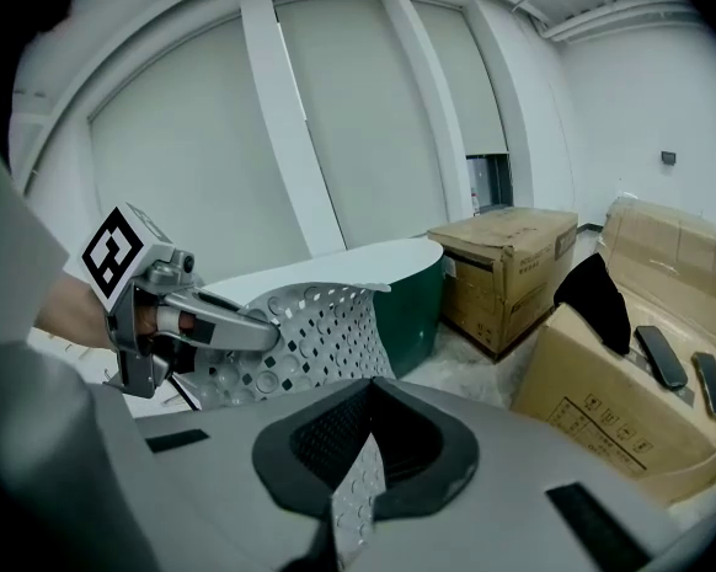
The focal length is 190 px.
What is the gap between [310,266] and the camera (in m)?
1.003

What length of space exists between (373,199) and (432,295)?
2.482 ft

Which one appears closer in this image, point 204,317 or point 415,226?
point 204,317

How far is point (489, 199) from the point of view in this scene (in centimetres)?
148.2

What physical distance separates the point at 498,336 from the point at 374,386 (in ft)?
2.474

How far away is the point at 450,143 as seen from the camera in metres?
0.892

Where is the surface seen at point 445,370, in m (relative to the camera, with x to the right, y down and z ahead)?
(0.394, 0.387, 0.747)

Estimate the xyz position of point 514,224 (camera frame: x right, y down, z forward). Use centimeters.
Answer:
(69.1, -27.8, 64.5)

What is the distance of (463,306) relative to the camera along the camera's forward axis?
767 millimetres

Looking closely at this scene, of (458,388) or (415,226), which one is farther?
(415,226)

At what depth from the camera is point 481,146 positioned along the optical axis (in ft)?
3.556

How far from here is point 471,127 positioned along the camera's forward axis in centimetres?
101.1

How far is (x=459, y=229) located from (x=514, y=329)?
503mm

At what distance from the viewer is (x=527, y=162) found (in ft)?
3.319

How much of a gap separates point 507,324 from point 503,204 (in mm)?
1503

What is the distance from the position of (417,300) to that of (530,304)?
0.513 meters

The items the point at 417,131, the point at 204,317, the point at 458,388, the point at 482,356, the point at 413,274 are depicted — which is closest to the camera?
the point at 204,317

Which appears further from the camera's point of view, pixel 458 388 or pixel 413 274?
pixel 458 388

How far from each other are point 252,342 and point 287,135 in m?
1.084

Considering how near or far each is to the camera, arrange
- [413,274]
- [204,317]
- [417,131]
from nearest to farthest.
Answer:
[204,317], [413,274], [417,131]

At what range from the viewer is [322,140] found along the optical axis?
0.916 meters

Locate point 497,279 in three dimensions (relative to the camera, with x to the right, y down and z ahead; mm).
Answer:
(452, -21, 513)

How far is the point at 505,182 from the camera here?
1.295m
